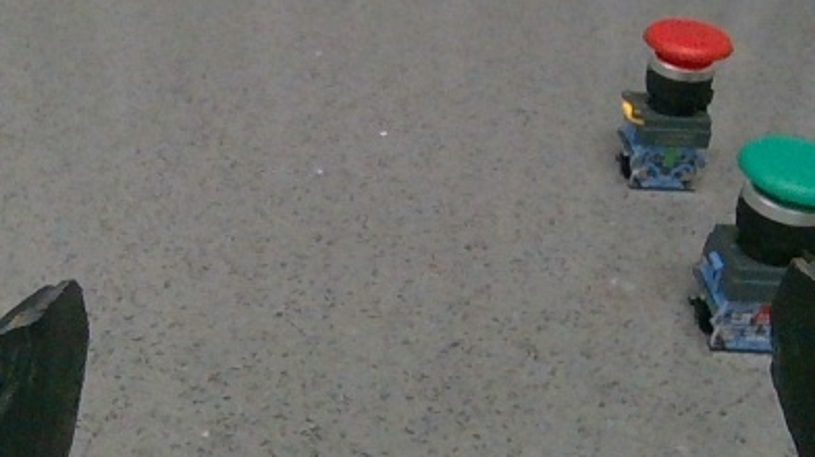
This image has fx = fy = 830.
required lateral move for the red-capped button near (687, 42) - right
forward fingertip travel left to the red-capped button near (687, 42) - 26 cm
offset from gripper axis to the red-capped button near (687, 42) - right 15 cm, down 8 cm
